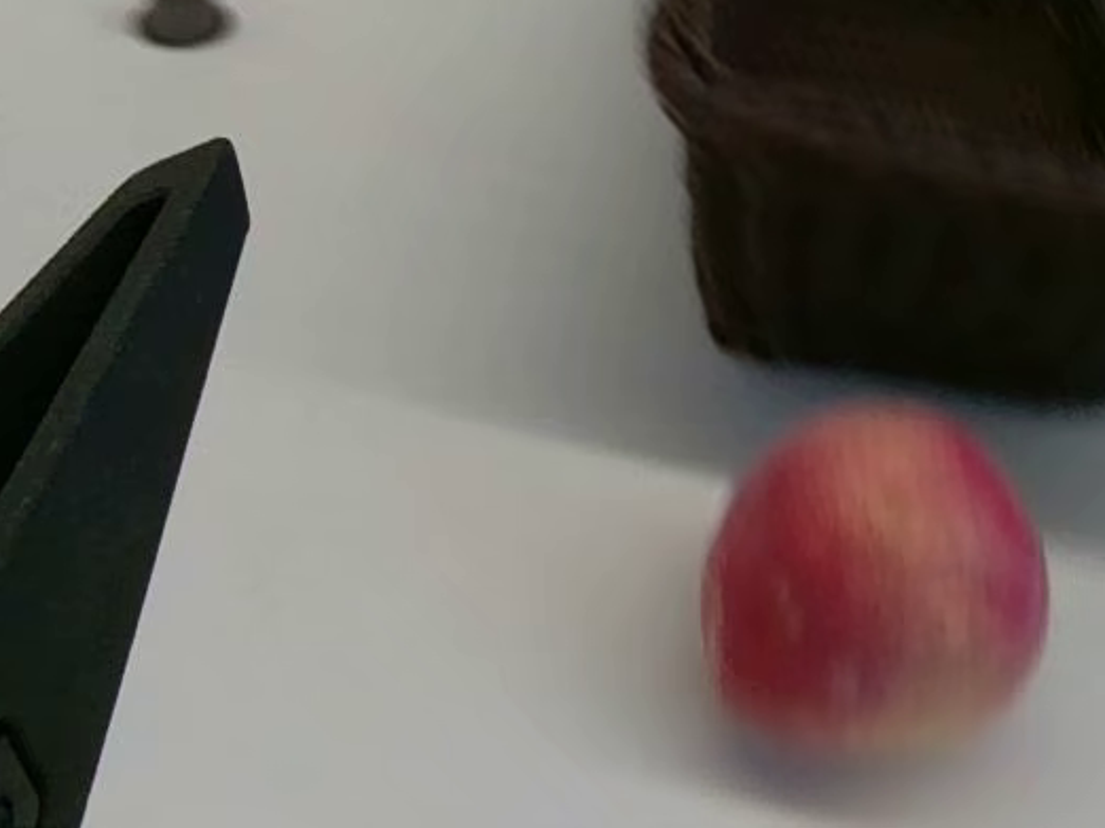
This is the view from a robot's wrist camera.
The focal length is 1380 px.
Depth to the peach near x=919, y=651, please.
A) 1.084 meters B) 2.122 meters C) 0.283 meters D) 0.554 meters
C) 0.283 meters
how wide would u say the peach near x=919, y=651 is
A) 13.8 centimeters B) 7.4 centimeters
B) 7.4 centimeters
